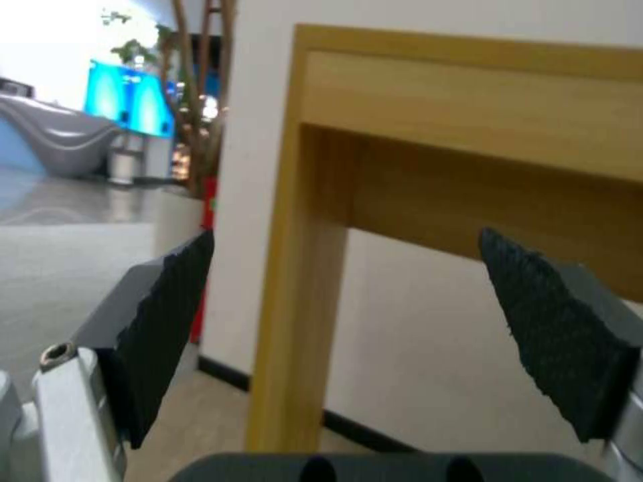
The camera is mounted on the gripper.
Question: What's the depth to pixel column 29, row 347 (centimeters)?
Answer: 116.8 cm

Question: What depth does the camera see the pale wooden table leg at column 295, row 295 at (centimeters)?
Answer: 56.1 cm

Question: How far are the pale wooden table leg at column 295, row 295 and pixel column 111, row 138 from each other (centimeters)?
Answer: 552.2 cm

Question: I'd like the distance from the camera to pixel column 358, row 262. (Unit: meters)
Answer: 1.063 m

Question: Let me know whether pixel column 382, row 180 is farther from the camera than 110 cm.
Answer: Nope

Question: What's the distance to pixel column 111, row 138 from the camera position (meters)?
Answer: 4.917 m

